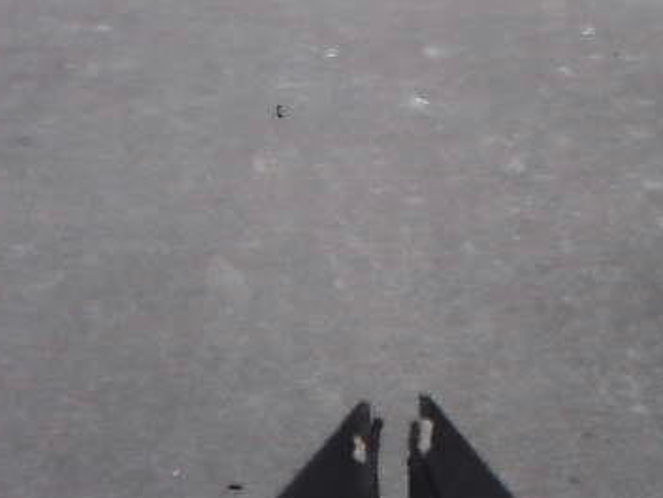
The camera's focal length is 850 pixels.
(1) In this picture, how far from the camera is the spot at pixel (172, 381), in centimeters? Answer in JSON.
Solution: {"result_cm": 29.5}
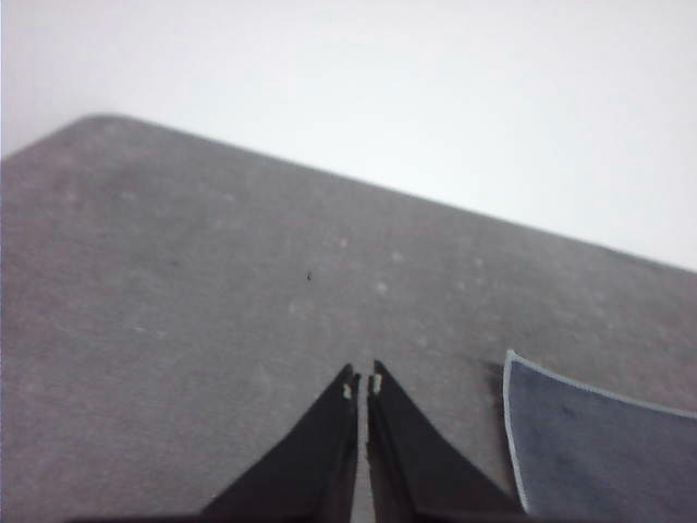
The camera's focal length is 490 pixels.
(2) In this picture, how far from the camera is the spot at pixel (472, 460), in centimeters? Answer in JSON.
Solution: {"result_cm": 36.6}
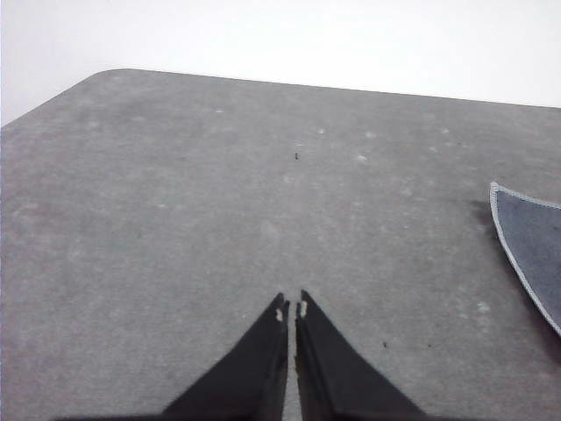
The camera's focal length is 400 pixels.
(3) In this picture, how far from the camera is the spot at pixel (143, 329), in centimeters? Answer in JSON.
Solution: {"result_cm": 24.6}
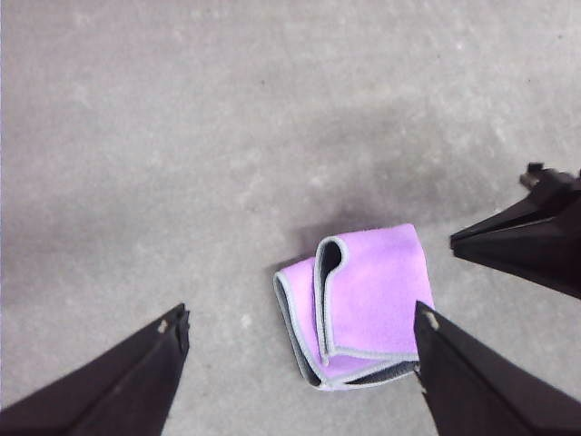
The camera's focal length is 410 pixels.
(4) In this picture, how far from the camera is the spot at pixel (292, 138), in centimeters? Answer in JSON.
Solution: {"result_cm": 40.3}
